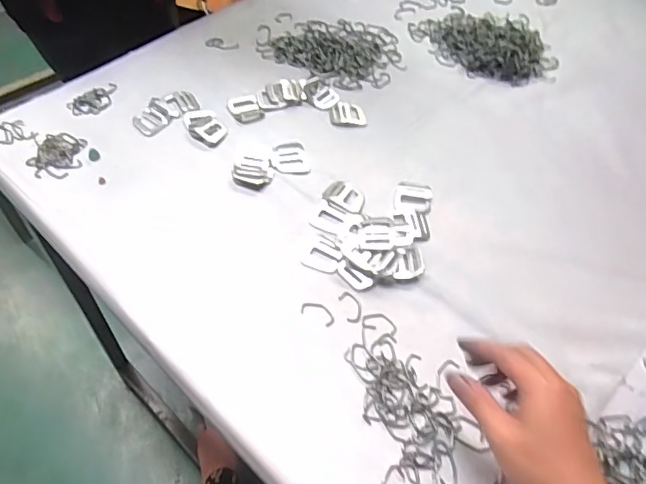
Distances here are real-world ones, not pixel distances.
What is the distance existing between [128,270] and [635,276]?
1.736 ft

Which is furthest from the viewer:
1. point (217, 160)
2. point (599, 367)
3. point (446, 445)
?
point (217, 160)

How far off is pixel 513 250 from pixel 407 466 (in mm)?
272

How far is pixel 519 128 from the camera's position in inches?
27.48

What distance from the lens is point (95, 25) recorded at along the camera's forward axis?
2.882 feet

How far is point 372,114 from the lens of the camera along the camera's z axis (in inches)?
27.31

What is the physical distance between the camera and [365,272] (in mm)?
524

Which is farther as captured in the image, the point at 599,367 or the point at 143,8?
the point at 143,8

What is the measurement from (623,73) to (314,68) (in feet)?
1.49

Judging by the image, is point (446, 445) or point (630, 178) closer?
point (446, 445)

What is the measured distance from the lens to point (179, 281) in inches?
20.25

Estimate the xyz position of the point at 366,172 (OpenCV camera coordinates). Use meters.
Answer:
(0.052, -0.083, 0.621)

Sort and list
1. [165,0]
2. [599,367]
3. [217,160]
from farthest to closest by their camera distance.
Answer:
[165,0] > [217,160] > [599,367]

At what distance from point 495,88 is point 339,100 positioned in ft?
0.75

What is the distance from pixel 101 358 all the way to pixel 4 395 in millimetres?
241

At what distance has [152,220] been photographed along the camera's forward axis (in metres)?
0.56

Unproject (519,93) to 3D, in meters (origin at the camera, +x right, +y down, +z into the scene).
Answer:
(0.277, -0.211, 0.750)

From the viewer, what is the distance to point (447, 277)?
53.8cm

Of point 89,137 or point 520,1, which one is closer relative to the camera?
point 89,137

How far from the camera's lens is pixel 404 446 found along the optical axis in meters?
0.43

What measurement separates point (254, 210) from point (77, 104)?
0.31 metres

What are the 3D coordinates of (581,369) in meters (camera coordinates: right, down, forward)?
(0.235, 0.117, 0.484)

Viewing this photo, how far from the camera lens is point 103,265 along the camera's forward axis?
512 millimetres
